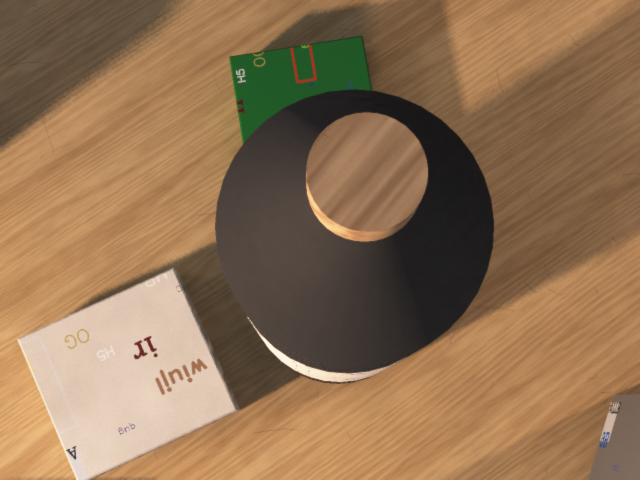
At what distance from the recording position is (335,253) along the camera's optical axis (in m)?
0.30

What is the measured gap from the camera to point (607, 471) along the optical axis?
1.770ft

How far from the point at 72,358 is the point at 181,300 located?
0.197 feet

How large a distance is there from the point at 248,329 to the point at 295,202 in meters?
0.28

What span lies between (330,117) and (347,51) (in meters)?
0.26

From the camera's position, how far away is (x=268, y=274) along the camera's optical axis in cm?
32.8

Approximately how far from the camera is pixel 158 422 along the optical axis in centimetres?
54.6

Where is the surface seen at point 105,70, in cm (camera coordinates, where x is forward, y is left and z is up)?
(60.1, 11.5, 9.1)

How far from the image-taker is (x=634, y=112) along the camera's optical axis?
0.60 meters

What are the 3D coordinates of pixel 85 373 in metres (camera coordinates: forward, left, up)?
(0.549, 0.115, -0.065)

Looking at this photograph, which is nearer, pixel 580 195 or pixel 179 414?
pixel 179 414

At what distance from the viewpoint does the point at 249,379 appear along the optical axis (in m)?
0.58

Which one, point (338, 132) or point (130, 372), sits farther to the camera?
point (130, 372)

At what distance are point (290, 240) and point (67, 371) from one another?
10.70 inches

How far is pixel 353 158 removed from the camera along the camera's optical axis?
27.6cm

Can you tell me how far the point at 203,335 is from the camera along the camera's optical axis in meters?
0.55

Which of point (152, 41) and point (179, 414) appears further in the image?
point (152, 41)
